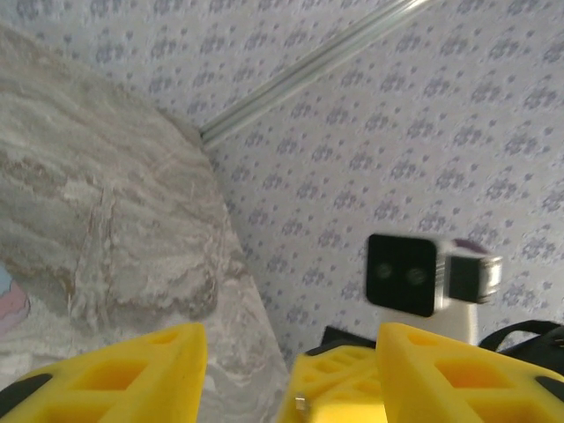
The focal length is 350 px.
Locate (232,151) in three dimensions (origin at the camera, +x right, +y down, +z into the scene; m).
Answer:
(-0.132, -0.148, 0.842)

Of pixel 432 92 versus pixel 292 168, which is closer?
pixel 432 92

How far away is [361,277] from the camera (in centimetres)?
69.2

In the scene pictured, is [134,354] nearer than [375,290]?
Yes

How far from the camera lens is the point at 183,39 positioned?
0.595 metres

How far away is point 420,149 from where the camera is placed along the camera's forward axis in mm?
678

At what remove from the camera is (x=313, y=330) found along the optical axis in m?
0.714

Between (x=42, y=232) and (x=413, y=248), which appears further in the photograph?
(x=42, y=232)

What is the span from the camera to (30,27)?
0.474 m

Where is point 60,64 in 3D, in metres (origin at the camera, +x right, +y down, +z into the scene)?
(-0.326, -0.212, 0.493)

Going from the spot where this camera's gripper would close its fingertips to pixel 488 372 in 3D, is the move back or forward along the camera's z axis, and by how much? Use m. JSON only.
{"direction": "back", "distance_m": 0.025}

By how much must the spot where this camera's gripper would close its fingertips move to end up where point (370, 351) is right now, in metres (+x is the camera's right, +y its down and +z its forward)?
(0.038, 0.030, 0.069)

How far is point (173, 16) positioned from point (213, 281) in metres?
0.433

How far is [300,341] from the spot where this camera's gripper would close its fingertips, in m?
0.672

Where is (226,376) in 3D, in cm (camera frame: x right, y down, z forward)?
(-8.5, 23.7, 49.4)

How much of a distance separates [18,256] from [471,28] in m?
0.810

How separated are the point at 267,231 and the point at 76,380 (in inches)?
28.31

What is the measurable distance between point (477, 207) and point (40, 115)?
0.693 meters

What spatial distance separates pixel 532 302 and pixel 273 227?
19.76 inches

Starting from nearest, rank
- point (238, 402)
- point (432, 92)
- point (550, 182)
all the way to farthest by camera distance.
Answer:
point (238, 402), point (550, 182), point (432, 92)

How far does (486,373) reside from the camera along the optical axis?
68 mm

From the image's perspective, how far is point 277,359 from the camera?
25.11 inches

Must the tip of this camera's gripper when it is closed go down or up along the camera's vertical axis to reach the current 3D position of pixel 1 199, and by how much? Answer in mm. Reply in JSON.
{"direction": "up", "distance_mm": 47}

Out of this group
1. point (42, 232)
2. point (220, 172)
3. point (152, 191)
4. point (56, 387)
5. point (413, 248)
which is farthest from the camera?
point (220, 172)

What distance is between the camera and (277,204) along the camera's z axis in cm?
78.1

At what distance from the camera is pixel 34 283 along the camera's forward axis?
1.054ft

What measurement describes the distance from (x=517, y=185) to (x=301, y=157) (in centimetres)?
41.7
